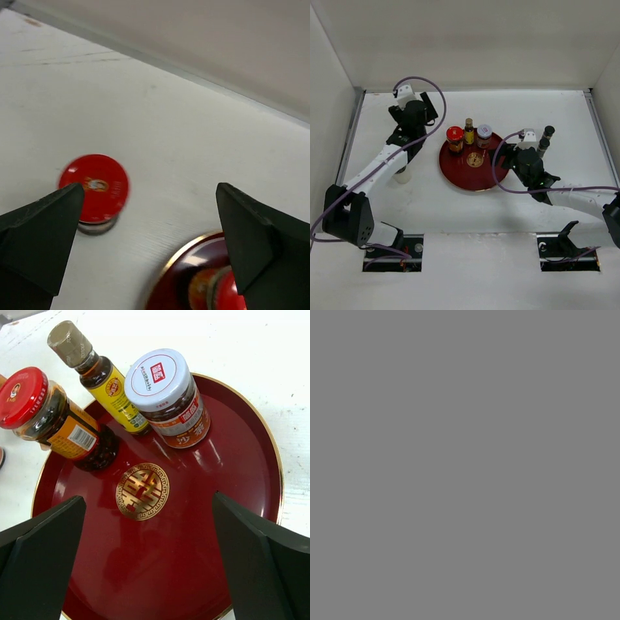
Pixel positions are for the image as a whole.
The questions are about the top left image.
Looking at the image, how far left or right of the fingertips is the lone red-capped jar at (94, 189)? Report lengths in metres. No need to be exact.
Approximately 0.05 m to the left.
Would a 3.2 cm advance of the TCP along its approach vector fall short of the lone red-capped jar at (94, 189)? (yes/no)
Yes
